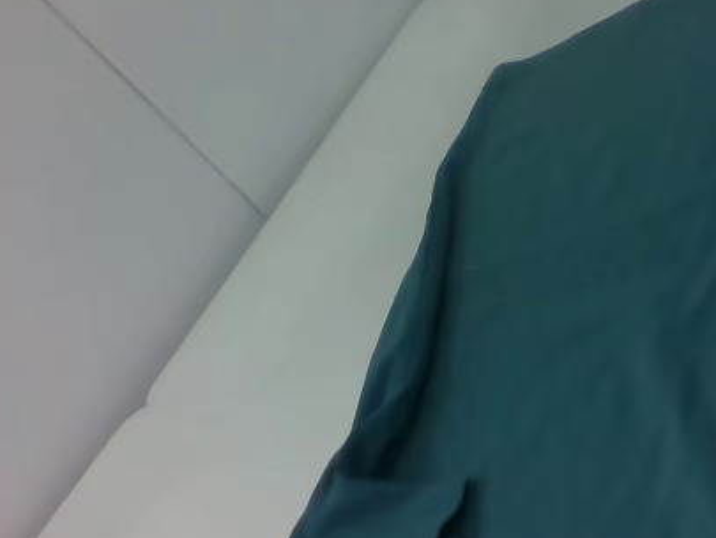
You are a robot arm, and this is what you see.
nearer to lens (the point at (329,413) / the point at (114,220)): the point at (329,413)
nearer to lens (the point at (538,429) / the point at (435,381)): the point at (538,429)
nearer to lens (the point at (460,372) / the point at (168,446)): the point at (460,372)
